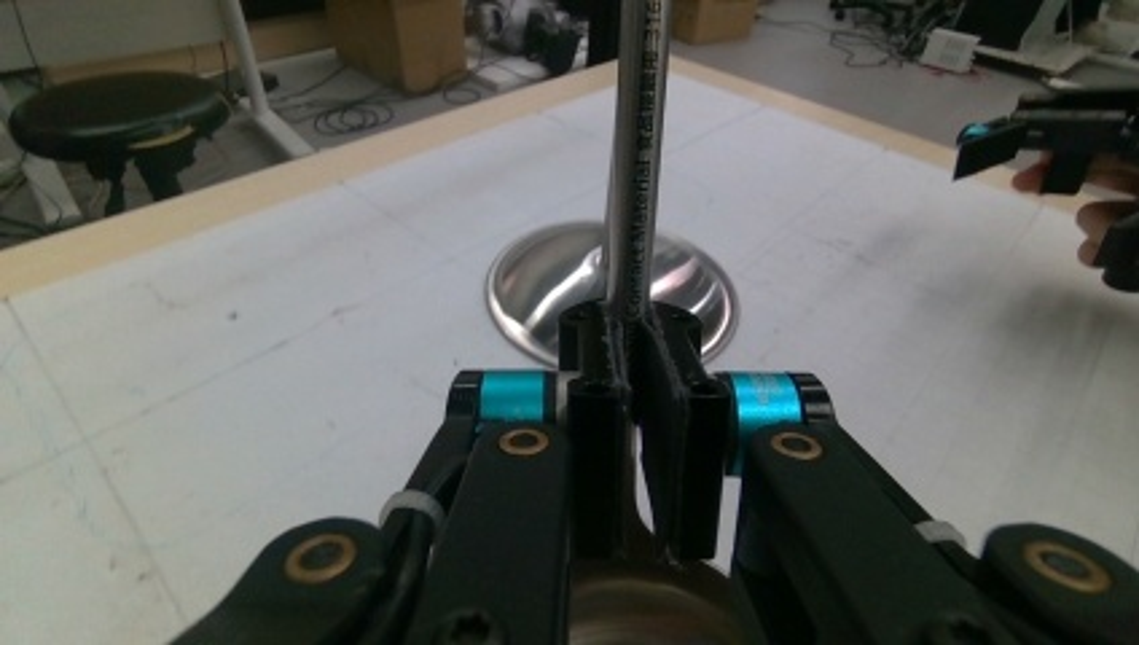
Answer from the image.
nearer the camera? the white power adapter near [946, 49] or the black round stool Going with the black round stool.
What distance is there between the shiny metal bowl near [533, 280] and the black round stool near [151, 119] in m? The distance is about 0.952 m.
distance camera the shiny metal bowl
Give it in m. I'd estimate 0.343 m.
